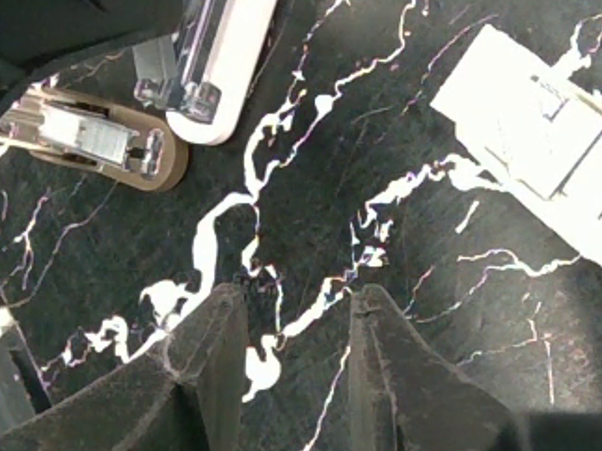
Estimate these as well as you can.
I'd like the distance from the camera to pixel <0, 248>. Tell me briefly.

Pixel <0, 248> lies at roughly 36.7 centimeters from the camera.

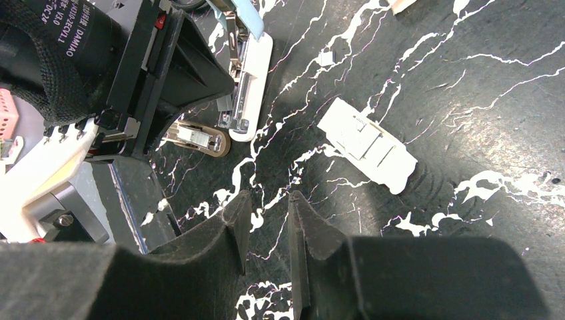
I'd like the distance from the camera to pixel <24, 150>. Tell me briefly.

Pixel <24, 150> lies at roughly 65.3 centimeters from the camera.

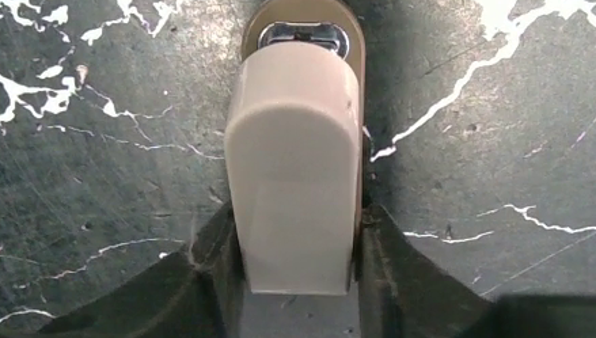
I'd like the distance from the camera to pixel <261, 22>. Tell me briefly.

Pixel <261, 22> lies at roughly 12.0 centimeters from the camera.

